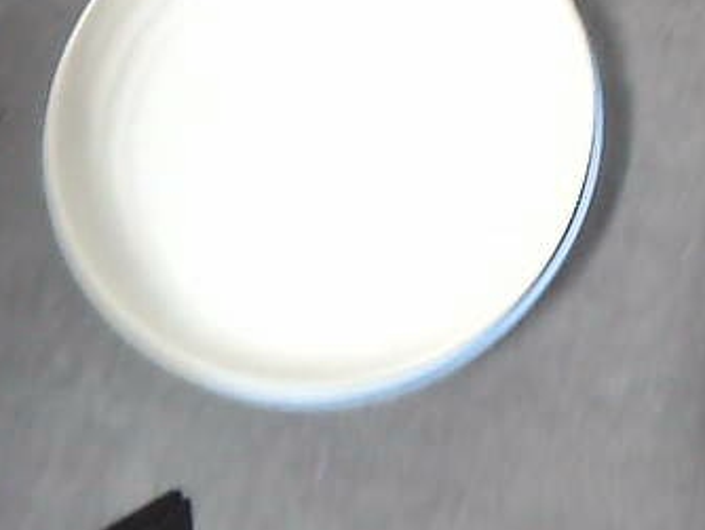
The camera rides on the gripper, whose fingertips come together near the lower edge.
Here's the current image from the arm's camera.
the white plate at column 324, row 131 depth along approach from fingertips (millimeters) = 272
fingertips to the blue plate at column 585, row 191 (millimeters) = 225
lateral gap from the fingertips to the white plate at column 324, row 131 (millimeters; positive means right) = -59
